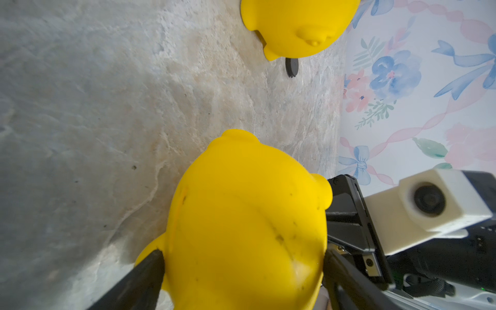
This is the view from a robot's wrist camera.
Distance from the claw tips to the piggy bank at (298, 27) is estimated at 17.4 centimetres.
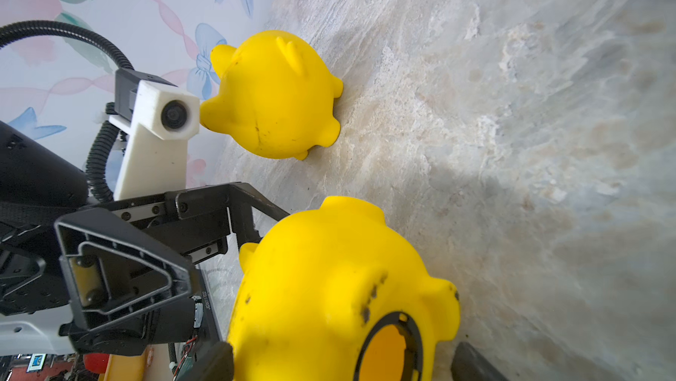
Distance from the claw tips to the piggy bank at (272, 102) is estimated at 19.1 centimetres.
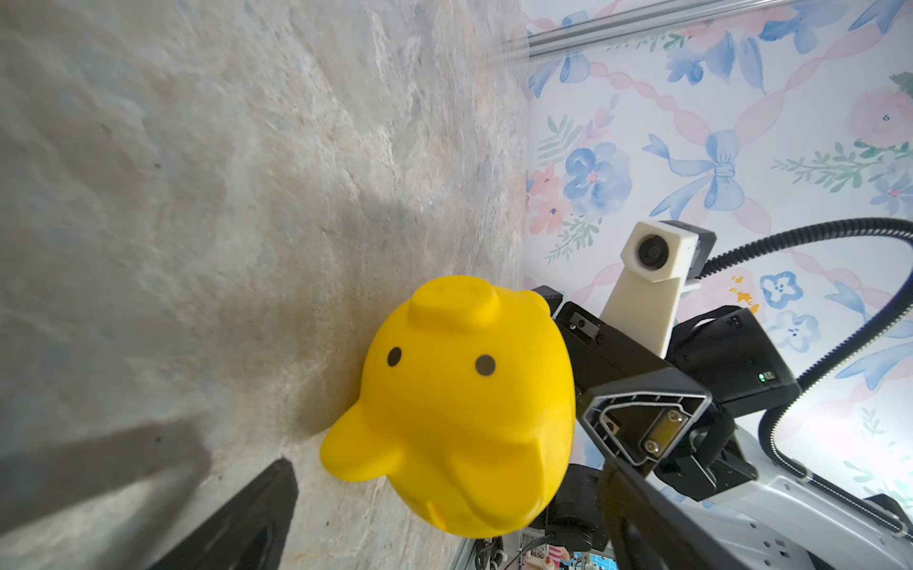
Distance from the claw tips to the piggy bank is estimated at 1.4 centimetres.
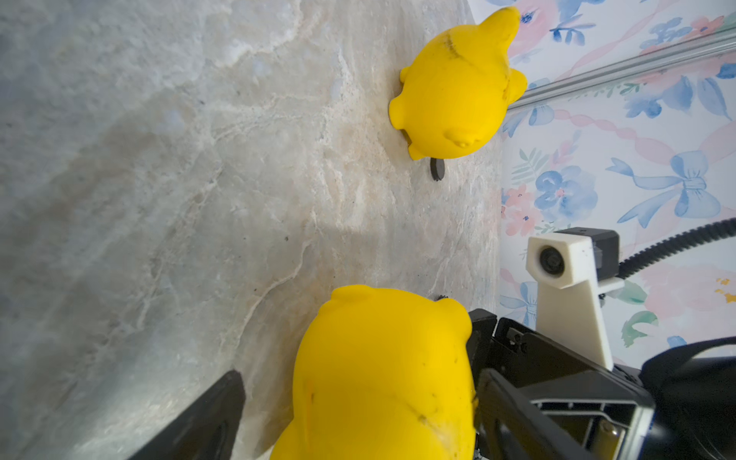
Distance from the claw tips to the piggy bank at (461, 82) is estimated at 22.2 centimetres.
